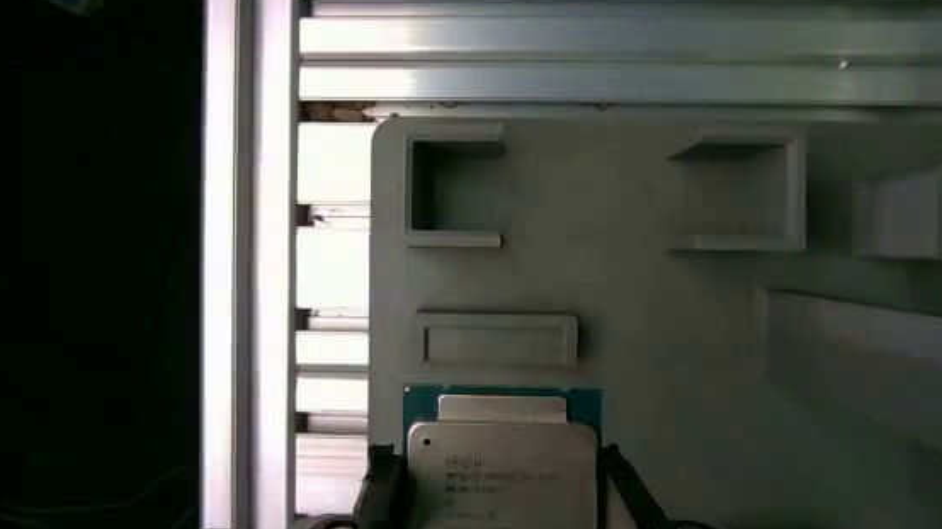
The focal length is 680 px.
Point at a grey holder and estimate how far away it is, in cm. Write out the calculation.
Location: (939, 213)
Edge pixels: (927, 172), (927, 257)
Size in the image = 257 − 172 = 85 px
Physical size ≈ 2.6 cm
Depth = focal length × physical size ÷ size in the image = 680 × 2.6 ÷ 85 = 20.8 cm
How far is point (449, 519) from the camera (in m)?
0.150
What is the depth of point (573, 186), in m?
0.247
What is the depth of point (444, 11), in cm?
25.5
